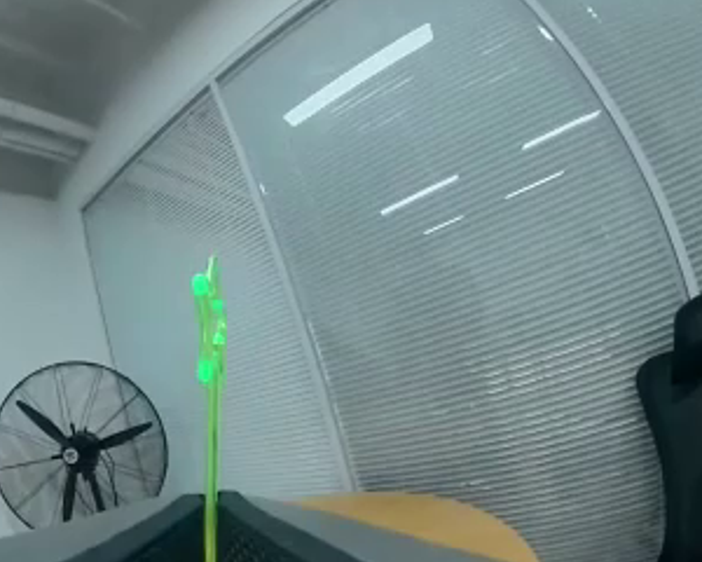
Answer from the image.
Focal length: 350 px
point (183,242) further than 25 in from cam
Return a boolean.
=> true
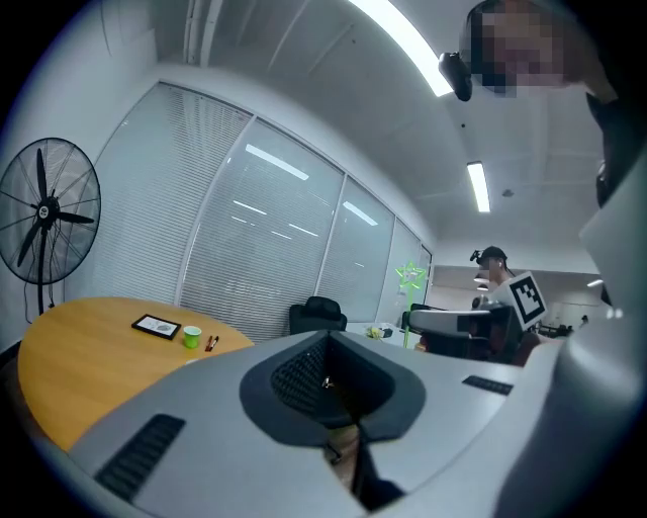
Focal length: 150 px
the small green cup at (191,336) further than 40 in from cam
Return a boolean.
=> false
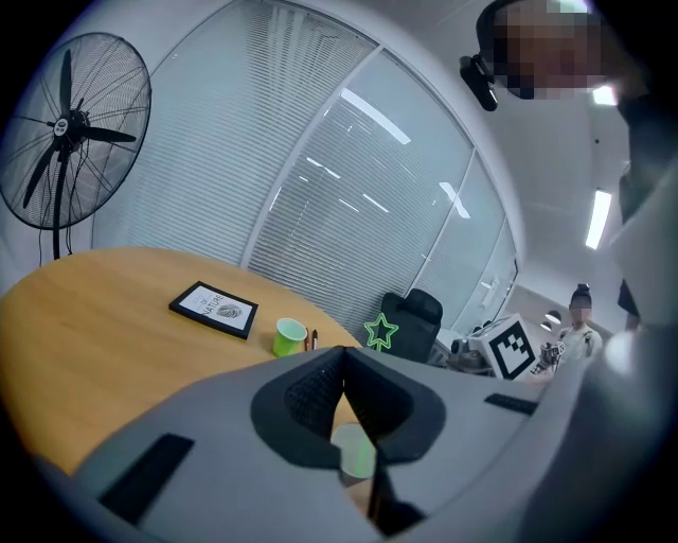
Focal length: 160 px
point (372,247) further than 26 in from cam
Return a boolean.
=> true
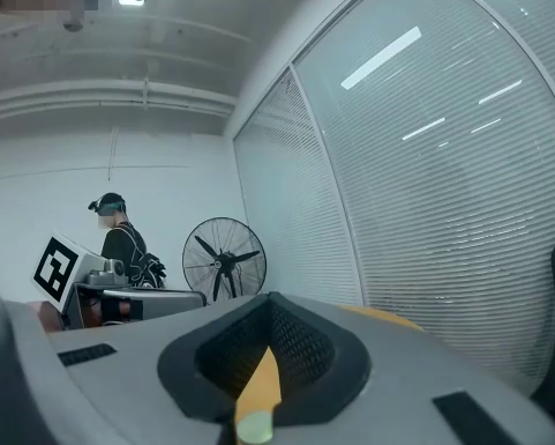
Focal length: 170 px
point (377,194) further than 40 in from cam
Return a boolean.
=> false
